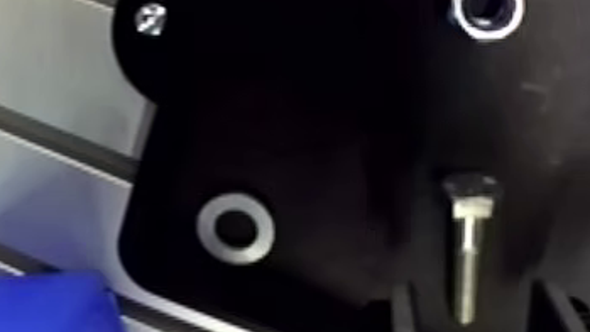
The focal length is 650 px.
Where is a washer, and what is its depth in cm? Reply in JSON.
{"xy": [239, 256], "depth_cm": 19.4}
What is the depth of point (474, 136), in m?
0.178
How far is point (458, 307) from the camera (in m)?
0.194
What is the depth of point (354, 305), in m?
0.206
